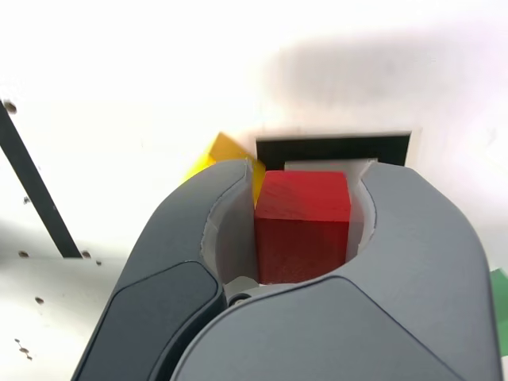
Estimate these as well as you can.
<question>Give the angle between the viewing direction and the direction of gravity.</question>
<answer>32 degrees</answer>
